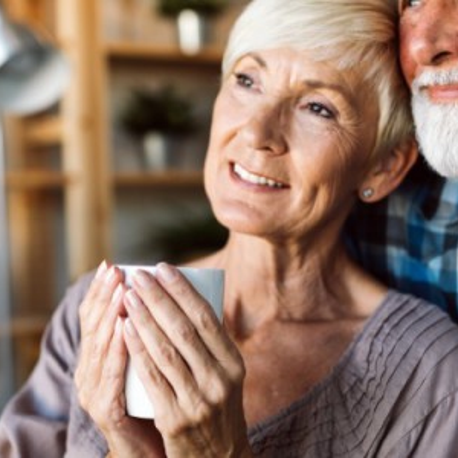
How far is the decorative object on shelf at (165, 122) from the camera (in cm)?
367.2
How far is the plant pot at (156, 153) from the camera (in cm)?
367.8
